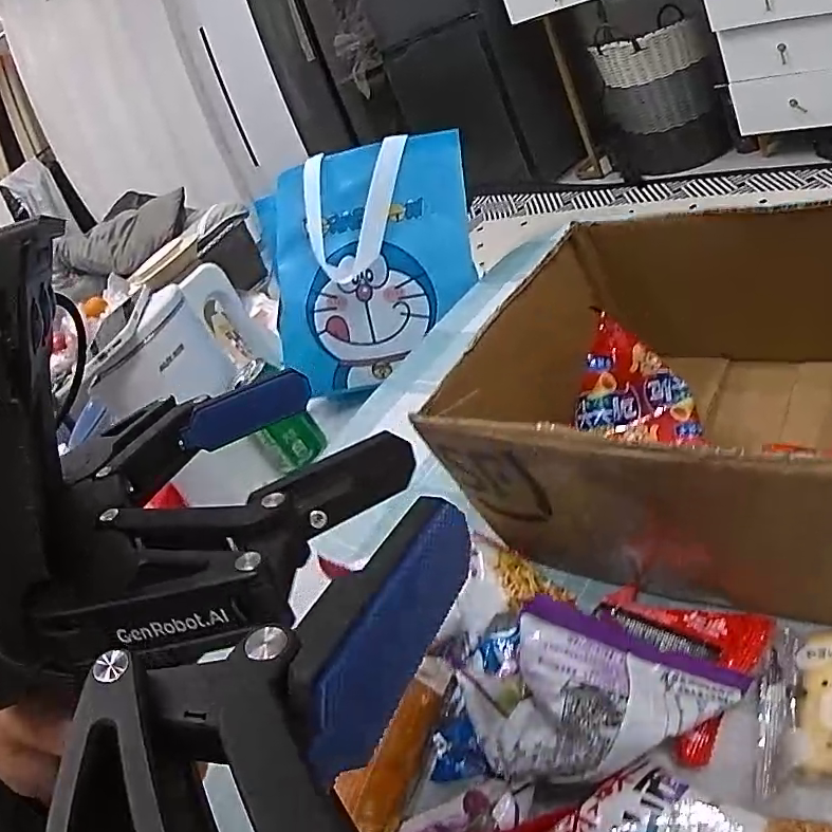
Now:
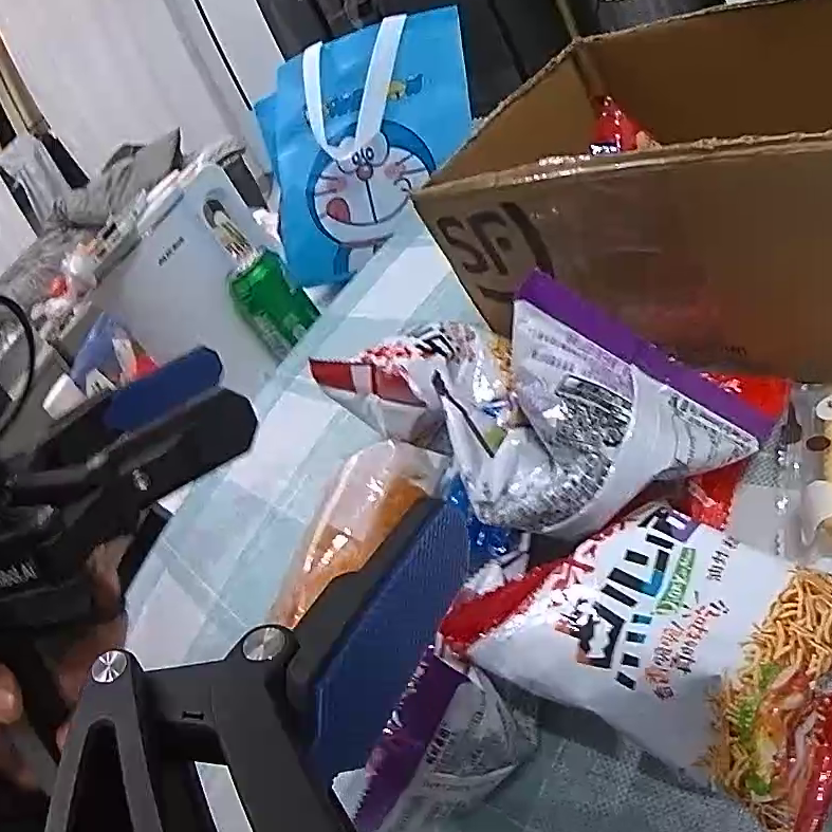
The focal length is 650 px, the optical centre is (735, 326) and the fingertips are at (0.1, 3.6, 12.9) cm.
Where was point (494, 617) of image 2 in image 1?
out of view
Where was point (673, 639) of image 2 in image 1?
out of view
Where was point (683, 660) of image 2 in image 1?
out of view
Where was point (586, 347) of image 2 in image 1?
[586, 646]
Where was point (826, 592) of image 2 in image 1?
out of view
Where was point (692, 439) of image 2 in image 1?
[682, 711]
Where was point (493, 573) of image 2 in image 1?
[508, 807]
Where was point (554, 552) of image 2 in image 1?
[562, 801]
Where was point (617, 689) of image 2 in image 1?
out of view
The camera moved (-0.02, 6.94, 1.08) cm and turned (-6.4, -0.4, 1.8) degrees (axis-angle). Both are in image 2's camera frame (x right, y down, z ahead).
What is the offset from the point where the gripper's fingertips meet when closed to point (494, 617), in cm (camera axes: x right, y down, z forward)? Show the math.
Match in image 1: out of view, so can't triangulate
Depth ≈ 14.5 cm
Right of the camera ≈ -6.1 cm
Down from the camera ≈ 7.4 cm
From the fingertips = (right, down, depth) − fingertips = (-6.1, 7.4, 14.5) − (0.1, 3.6, 12.9) = (-6.2, 3.8, 1.6) cm
Between the fingers? no
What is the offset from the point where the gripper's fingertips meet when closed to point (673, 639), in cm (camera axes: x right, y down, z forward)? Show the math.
Match in image 1: out of view, so can't triangulate
Depth ≈ 13.4 cm
Right of the camera ≈ -1.4 cm
Down from the camera ≈ 7.0 cm
From the fingertips = (right, down, depth) − fingertips = (-1.4, 7.0, 13.4) − (0.1, 3.6, 12.9) = (-1.5, 3.4, 0.5) cm
Between the fingers? no
